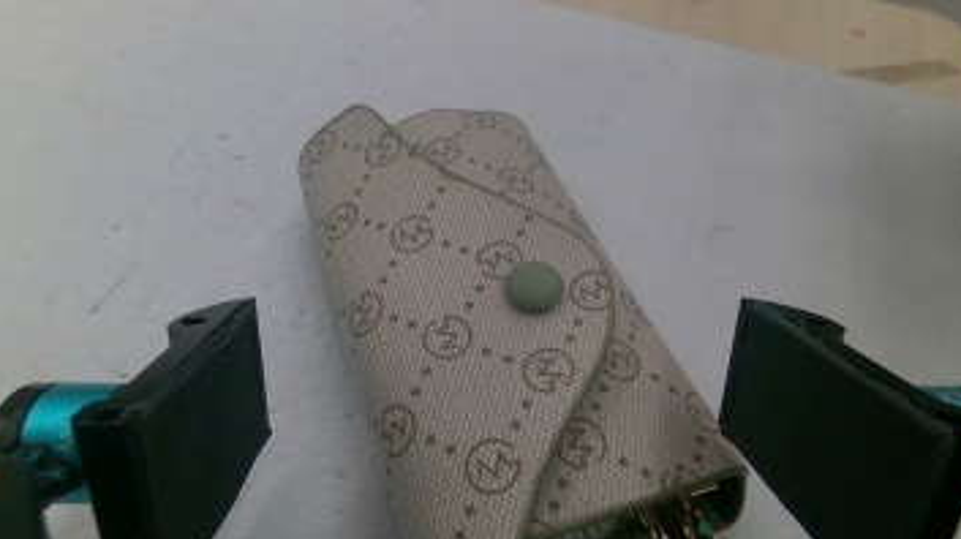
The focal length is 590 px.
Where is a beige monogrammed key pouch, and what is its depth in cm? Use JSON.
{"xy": [559, 453], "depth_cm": 9.2}
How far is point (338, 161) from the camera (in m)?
0.13
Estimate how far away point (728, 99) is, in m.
0.20
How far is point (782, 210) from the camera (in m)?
0.17
